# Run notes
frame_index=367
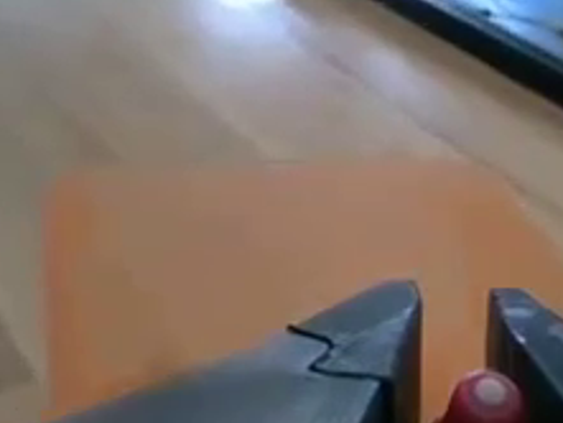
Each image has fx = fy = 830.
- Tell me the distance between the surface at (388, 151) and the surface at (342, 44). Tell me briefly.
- Estimated: 12.9 cm.
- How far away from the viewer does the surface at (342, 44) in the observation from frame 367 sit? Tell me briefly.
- About 50.6 cm from the camera.
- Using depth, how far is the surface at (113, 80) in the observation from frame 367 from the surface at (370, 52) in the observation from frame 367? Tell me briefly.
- roughly 16.1 cm
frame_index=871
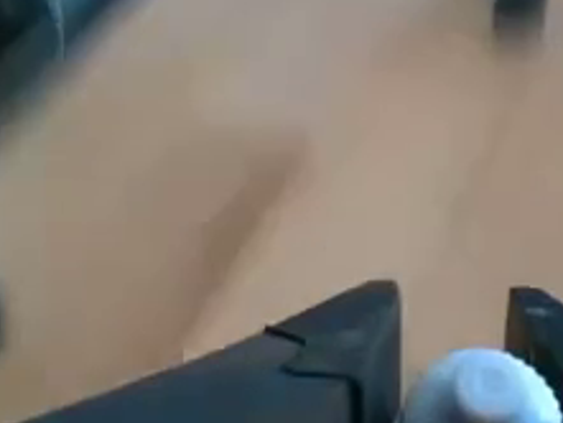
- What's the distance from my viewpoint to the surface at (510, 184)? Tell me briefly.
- Roughly 19.8 cm.
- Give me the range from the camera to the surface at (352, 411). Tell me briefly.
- Maybe 7.2 cm.
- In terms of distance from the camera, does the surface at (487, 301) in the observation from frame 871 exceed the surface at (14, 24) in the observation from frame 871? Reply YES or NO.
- NO.
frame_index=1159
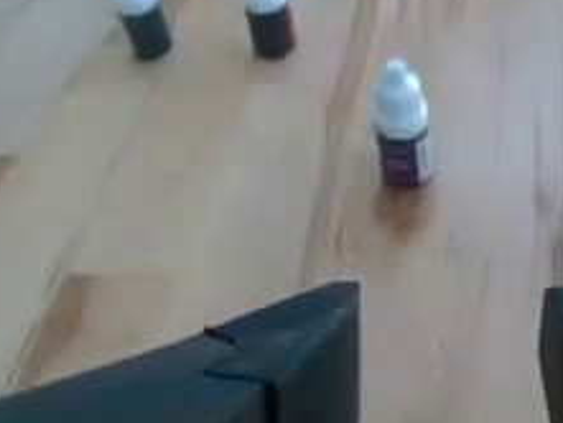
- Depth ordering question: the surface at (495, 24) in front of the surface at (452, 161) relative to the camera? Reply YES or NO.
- NO.
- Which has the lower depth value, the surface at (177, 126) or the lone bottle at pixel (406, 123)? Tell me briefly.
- The closer one is the lone bottle at pixel (406, 123).
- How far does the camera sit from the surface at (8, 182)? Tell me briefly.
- Maybe 33.5 cm.
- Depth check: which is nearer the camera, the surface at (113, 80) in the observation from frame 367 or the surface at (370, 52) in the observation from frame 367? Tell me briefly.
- That would be the surface at (113, 80) in the observation from frame 367.
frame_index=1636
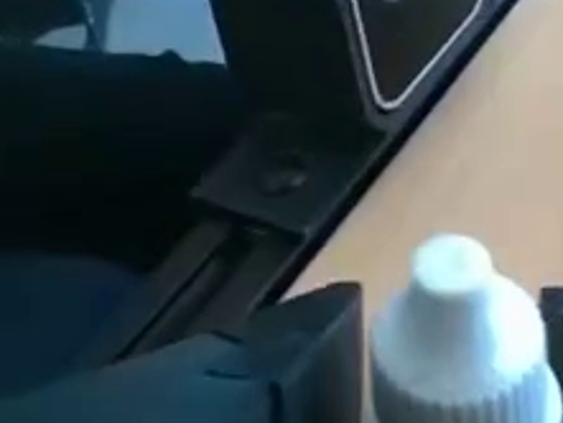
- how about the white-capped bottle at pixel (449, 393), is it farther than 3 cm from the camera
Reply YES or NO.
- YES.
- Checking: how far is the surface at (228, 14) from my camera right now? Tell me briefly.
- Roughly 13.0 cm.
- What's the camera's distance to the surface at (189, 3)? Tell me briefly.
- 194.6 cm or so.
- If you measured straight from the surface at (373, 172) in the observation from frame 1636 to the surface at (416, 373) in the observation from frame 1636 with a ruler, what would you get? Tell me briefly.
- They're about 8.1 cm apart.
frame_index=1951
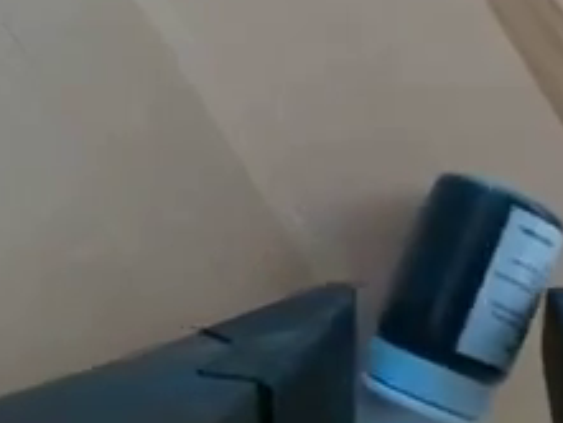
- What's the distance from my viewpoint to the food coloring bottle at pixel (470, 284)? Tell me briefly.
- Roughly 9.3 cm.
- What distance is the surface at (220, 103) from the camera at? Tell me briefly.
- Roughly 10.5 cm.
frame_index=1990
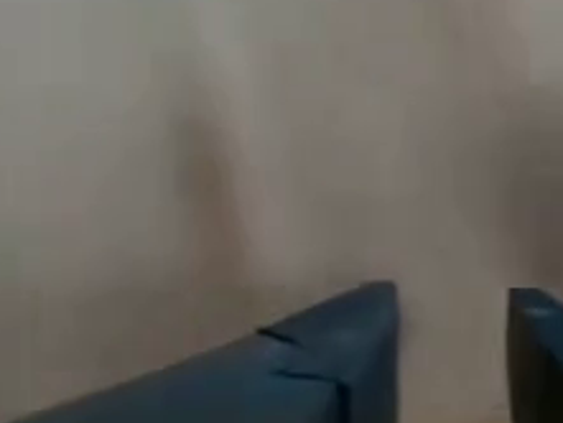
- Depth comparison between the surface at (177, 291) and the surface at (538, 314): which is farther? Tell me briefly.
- The surface at (177, 291) lies farther out.
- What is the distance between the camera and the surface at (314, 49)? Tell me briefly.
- 11.5 cm.
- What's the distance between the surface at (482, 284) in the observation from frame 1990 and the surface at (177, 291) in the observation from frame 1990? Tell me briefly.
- Roughly 4.3 cm.
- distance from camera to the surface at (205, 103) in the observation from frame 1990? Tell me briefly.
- The depth is 11.5 cm.
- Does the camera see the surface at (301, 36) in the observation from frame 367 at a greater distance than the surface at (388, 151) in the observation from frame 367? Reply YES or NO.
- YES.
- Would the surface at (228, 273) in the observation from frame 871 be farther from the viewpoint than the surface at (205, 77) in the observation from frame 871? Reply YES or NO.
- NO.
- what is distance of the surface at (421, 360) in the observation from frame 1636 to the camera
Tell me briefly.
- About 6.4 cm from the camera.
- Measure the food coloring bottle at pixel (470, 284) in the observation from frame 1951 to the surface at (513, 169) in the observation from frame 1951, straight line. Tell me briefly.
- 2.3 cm
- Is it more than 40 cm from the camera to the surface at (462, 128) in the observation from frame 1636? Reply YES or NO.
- NO.
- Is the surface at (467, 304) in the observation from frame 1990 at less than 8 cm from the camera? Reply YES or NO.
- NO.
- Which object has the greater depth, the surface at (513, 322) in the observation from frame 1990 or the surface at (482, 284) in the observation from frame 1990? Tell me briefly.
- The farther one is the surface at (482, 284) in the observation from frame 1990.
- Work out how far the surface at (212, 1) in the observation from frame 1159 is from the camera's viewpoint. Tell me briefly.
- That's 39.6 cm.
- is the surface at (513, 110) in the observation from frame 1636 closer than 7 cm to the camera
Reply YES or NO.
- NO.
